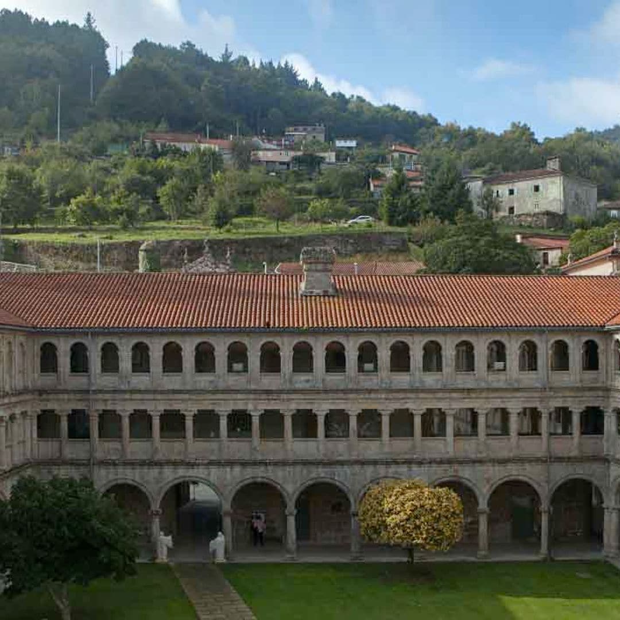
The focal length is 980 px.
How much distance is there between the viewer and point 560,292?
47938 mm

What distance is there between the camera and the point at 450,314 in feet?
149

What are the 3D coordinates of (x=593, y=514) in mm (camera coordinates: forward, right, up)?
(48438, 13946, -10074)

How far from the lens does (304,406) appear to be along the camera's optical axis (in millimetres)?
44781

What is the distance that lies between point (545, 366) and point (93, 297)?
21326 mm

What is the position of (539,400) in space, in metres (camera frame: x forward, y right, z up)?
(45.22, 10.54, -4.15)

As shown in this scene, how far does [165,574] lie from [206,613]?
591cm

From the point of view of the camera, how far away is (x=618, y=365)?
44250 millimetres

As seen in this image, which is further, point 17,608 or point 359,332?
point 359,332

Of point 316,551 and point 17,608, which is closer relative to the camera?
point 17,608

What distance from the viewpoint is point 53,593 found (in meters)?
34.1

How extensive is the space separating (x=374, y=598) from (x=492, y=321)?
13746mm

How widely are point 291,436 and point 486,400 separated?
9083 mm

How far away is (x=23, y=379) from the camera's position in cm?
4350

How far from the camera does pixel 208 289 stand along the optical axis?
47.8 metres

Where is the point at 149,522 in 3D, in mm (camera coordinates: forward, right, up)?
(46594, -7598, -10044)

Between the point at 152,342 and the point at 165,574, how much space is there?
10160mm

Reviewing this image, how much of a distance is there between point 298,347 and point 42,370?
39.0 feet

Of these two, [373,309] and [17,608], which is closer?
[17,608]

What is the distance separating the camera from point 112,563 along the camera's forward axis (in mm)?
33625

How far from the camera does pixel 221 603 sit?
3762 centimetres
